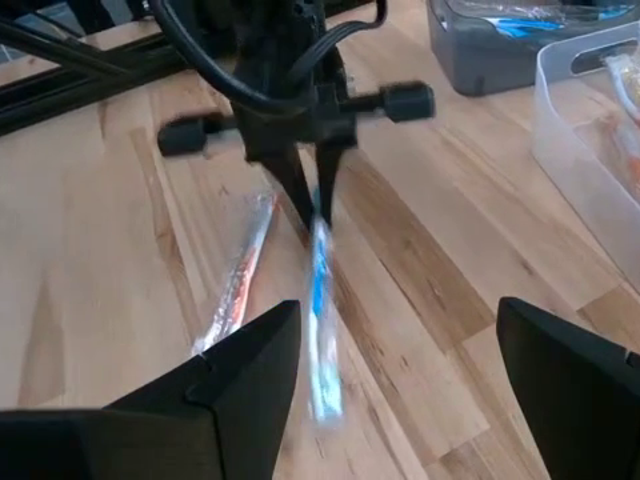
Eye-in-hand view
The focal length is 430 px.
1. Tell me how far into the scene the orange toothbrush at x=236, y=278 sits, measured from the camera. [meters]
0.326
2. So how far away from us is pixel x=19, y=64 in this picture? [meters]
0.592
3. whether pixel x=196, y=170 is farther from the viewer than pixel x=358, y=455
yes
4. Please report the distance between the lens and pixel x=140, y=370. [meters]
0.296
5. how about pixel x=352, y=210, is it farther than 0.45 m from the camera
no
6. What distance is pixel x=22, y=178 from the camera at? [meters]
0.458
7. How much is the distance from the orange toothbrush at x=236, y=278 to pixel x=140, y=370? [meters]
0.086
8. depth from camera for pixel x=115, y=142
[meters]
0.468
